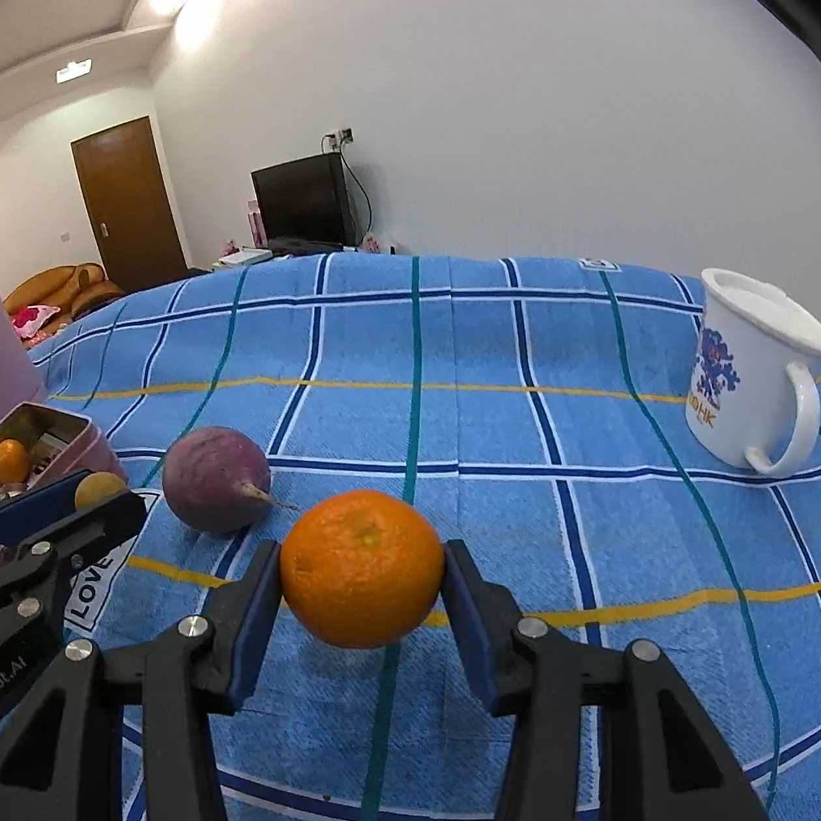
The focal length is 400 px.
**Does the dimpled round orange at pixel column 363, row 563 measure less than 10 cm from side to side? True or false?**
true

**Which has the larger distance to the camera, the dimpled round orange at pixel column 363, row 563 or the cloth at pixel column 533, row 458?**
It would be the cloth.

